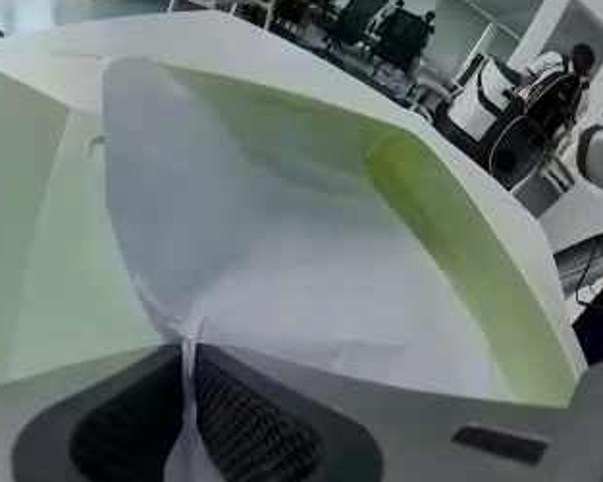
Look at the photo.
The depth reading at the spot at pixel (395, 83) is 477 cm.
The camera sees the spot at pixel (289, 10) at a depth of 375 cm.
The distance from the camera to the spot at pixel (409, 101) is 438 cm.
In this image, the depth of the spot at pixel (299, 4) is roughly 363 cm.
